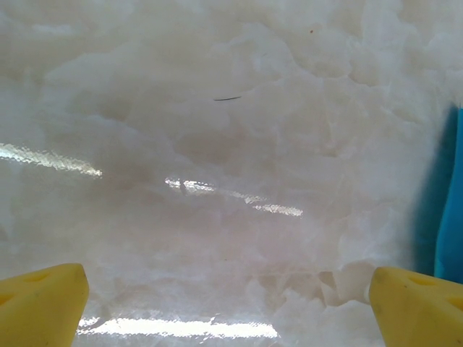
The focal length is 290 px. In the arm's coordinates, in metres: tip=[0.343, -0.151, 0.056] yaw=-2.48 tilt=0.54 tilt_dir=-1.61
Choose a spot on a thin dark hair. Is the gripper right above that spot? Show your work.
Thin dark hair: pixel (226, 99)
Where the gripper would land: (195, 243)
Error right in the picture: about 0.014 m
Error up in the picture: about 0.069 m
Picture right, in the arm's axes = (cos(yaw), sin(yaw)) = (cos(-2.48), sin(-2.48)) = (-0.789, -0.614)
Picture up, in the arm's axes = (-sin(yaw), cos(yaw)) = (0.614, -0.789)
Move = error right * picture right + error up * picture up = 0.014 * (-0.789, -0.614) + 0.069 * (0.614, -0.789) = (0.031, -0.063) m
New position = tip + move = (0.343, -0.151) + (0.031, -0.063) = (0.374, -0.214) m
Length of the move = sqrt(0.031^2 + (-0.063)^2) = 0.070 m
Lined up (within 0.02 m)? 0.070 >= 0.02, so no
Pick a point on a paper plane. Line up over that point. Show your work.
Paper plane: pixel (452, 210)
Where the gripper would land: (195, 243)
Error right in the picture: about 0.161 m
Error up in the picture: about 0.010 m
Picture right, in the arm's axes = (cos(yaw), sin(yaw)) = (cos(-2.48), sin(-2.48)) = (-0.789, -0.614)
Picture up, in the arm's axes = (-sin(yaw), cos(yaw)) = (0.614, -0.789)
Move = error right * picture right + error up * picture up = 0.161 * (-0.789, -0.614) + 0.010 * (0.614, -0.789) = (-0.121, -0.107) m
New position = tip + move = (0.343, -0.151) + (-0.121, -0.107) = (0.222, -0.258) m
Length of the move = sqrt((-0.121)^2 + (-0.107)^2) = 0.162 m
Lined up to begin with (within 0.02 m)? 0.162 >= 0.02, so no
